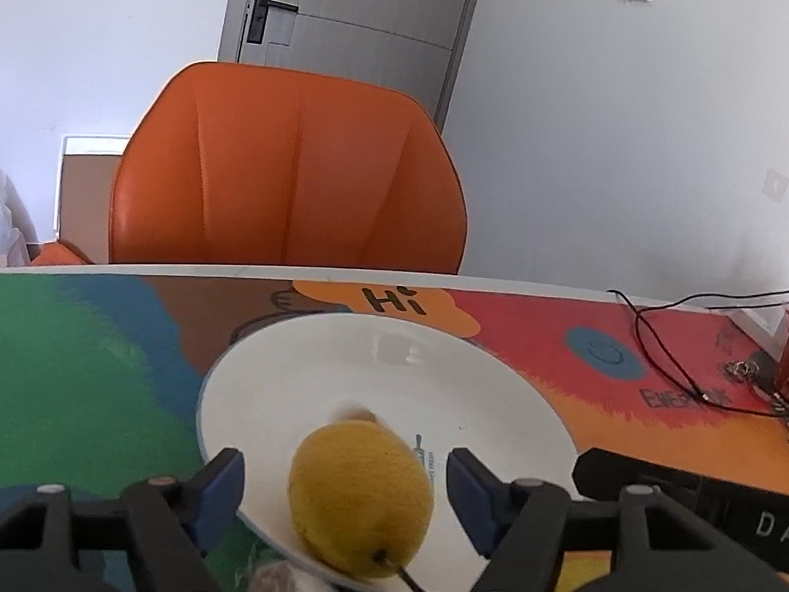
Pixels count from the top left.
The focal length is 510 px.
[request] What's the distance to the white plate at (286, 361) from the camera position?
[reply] 29.2 centimetres
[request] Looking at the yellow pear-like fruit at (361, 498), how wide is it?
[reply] 6.0 centimetres
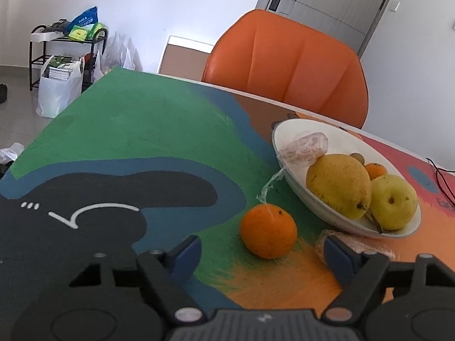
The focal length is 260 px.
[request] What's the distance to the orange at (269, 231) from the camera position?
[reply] 17.5 centimetres
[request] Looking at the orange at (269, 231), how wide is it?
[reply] 4.3 centimetres
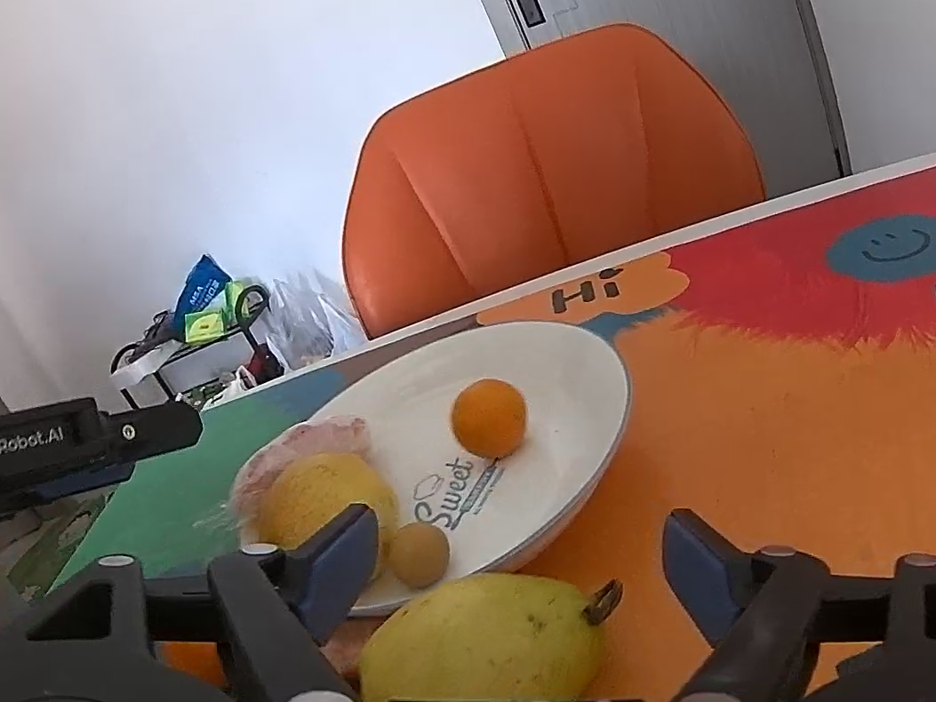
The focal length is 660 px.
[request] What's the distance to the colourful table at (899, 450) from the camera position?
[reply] 23.7 centimetres
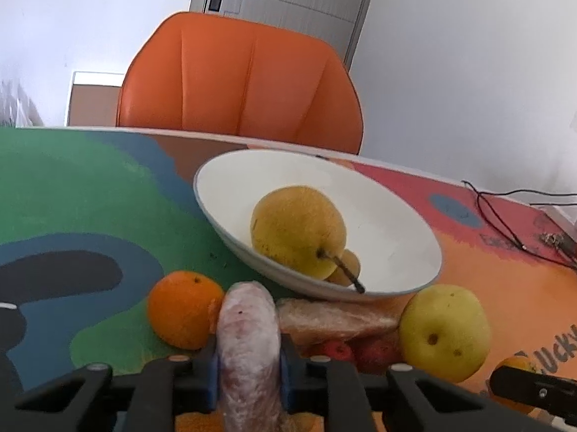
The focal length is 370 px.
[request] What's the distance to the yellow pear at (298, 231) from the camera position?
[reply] 20.7 centimetres
